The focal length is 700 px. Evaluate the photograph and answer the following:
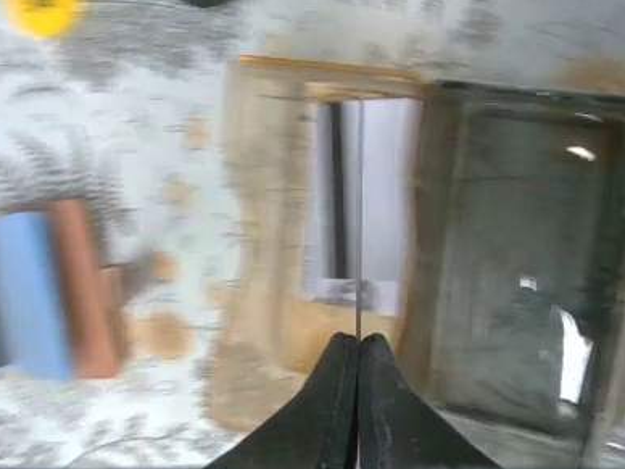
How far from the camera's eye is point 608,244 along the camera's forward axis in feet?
0.973

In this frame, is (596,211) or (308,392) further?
(596,211)

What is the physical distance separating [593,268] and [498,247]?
0.141 feet

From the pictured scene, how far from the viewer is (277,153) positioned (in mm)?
355

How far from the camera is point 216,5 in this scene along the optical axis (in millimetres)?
344

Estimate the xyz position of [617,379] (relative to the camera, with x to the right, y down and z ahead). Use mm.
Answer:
(138, 65, 302)

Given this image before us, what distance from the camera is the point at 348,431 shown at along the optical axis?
0.091m

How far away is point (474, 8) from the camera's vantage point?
30.7 centimetres

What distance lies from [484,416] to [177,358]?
17.3cm

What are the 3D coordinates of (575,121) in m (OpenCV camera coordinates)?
(0.114, -0.049, 0.295)

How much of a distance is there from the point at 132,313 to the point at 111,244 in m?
0.041

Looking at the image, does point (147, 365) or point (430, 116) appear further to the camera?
point (147, 365)

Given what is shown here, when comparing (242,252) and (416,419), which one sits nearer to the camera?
(416,419)

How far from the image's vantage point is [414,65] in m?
0.321

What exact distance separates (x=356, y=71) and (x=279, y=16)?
0.159 ft

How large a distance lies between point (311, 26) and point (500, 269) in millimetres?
146

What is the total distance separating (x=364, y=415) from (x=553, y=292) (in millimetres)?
236

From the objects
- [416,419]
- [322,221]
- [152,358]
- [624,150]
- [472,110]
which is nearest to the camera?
[416,419]

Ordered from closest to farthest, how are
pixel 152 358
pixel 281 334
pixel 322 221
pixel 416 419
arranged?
pixel 416 419
pixel 322 221
pixel 281 334
pixel 152 358

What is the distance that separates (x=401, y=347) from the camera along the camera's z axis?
1.120ft

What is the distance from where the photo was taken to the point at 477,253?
0.320 m

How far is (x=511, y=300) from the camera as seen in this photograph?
0.317 m

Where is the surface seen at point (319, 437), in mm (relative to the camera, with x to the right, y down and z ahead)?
(1, 25, 86)
